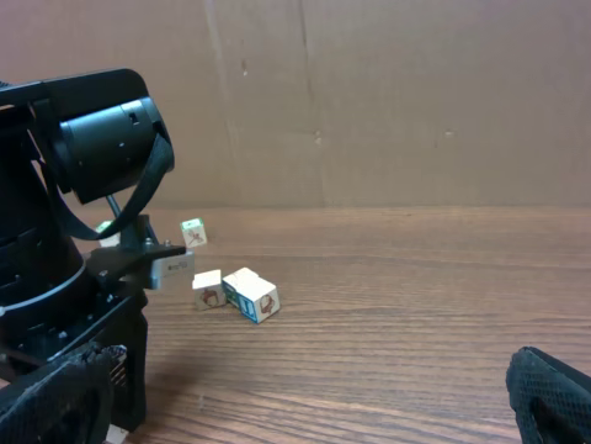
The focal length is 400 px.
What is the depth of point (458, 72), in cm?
52.6
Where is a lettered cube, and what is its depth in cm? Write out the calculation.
Location: (257, 294)
Edge pixels: (259, 278), (259, 322)
Size in the image = 322 - 278 = 44 px
True size ≈ 4.5 cm
Distance = focal length · true size / size in the image = 400 · 4.5 / 44 = 40.9 cm
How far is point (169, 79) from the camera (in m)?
0.636
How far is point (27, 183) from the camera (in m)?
0.207
